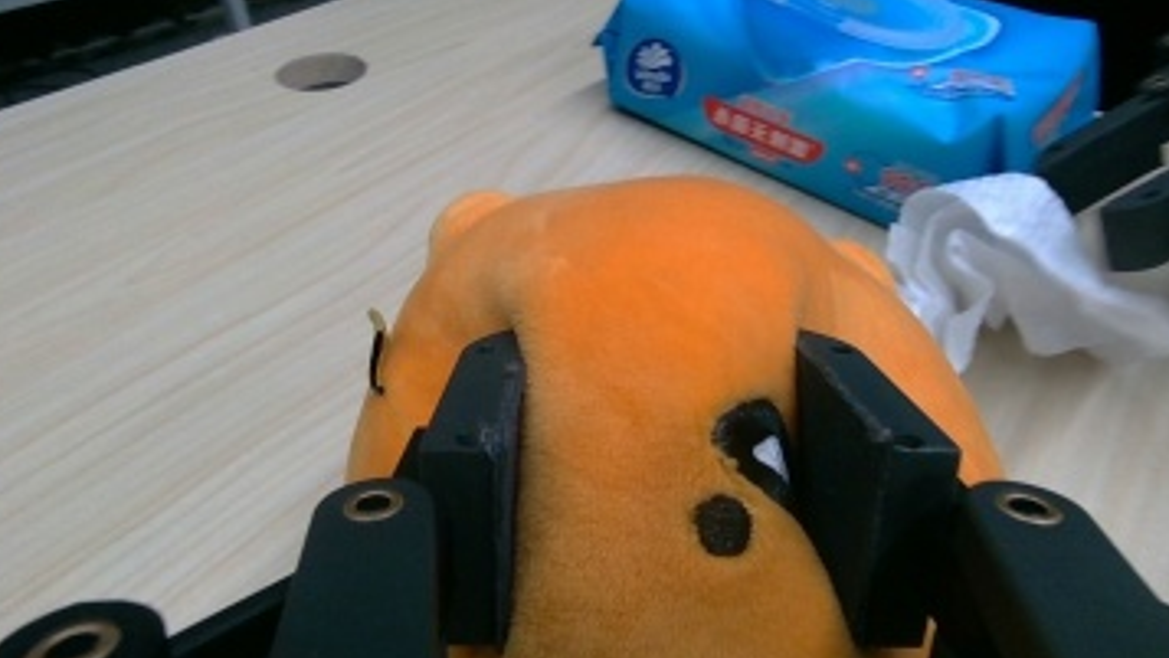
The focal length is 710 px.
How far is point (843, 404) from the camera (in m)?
0.081
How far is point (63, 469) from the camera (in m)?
0.211
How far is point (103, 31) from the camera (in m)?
1.855
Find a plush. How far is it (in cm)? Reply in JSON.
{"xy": [656, 279], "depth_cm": 9.3}
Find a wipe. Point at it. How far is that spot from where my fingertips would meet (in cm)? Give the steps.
Where the fingertips would meet: pixel (653, 384), depth ≈ 11.4 cm
Wipe: pixel (990, 263), depth ≈ 20.7 cm
Ahead = object depth − fingertip depth = 20.7 − 11.4 = 9.3 cm
Right of the fingertips ≈ 10.7 cm
Down from the fingertips ≈ -2.9 cm
Distance = √(ahead² + right² + down²) = √(9.3² + 10.7² + (-2.9)²) = 14.5 cm
